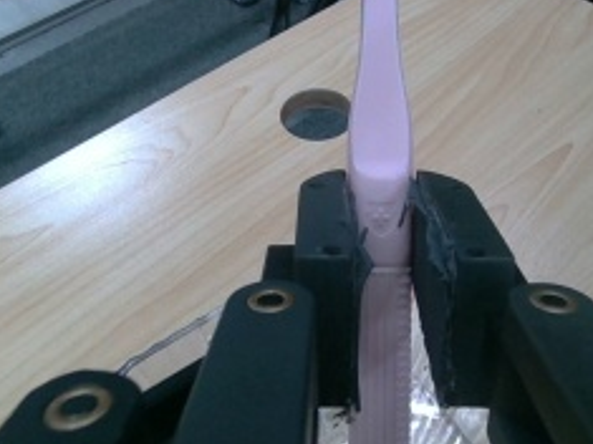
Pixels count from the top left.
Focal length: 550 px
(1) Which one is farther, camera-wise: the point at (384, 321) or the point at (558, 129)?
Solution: The point at (558, 129)
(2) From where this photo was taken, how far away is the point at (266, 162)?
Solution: 34.1 centimetres
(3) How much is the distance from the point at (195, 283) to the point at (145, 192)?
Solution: 7.2 centimetres
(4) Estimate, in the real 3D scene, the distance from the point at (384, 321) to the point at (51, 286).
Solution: 24.7 centimetres
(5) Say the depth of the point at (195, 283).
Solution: 29.4 centimetres
